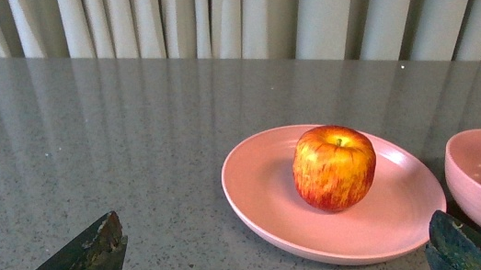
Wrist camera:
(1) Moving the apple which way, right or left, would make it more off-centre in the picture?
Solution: right
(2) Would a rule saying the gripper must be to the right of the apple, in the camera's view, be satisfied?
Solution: no
